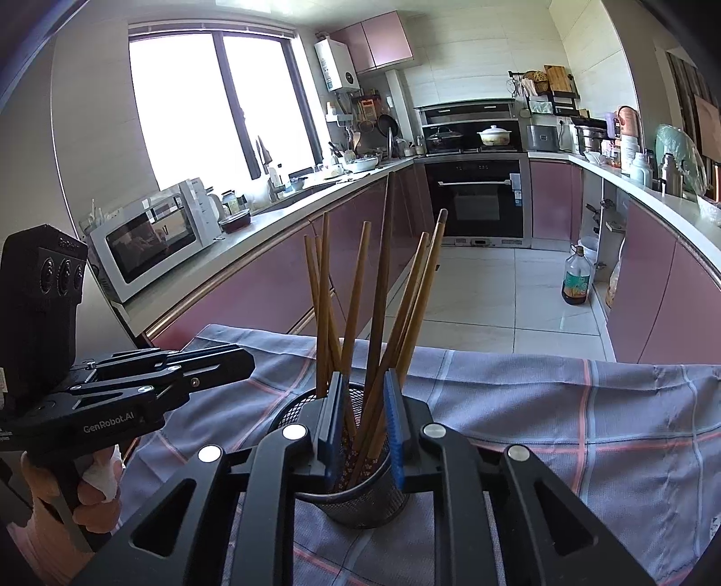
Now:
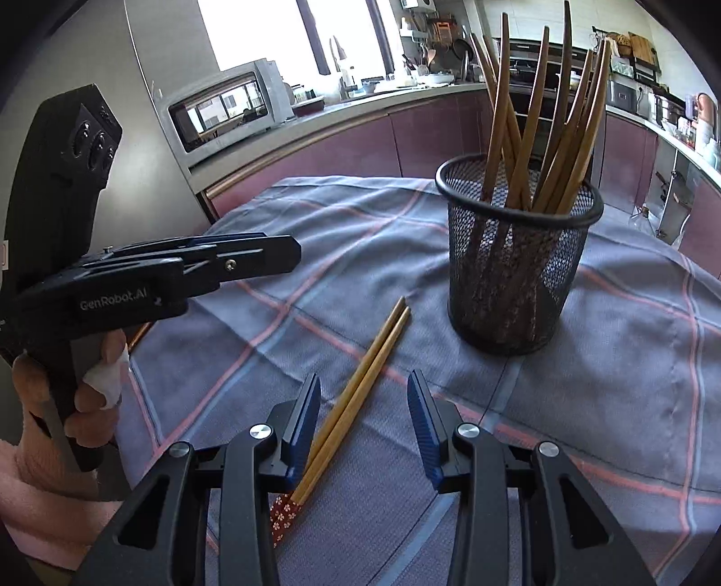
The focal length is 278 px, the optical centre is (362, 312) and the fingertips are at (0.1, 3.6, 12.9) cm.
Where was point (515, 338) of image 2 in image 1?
[362, 521]
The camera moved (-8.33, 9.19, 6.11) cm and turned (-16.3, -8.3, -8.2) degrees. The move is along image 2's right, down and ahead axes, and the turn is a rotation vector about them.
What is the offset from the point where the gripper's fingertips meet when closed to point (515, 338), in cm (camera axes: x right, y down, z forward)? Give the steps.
Match in image 1: (362, 521)
Lens distortion: too large to triangulate
Estimated depth ≈ 14.2 cm
Right of the camera ≈ 8.8 cm
Down from the camera ≈ 1.5 cm
Offset = (right, down, depth) - fingertips = (8.8, 1.5, 14.2) - (0.1, 3.6, 12.9) = (8.7, -2.1, 1.3) cm
Would closing now pinch that exact spot? no
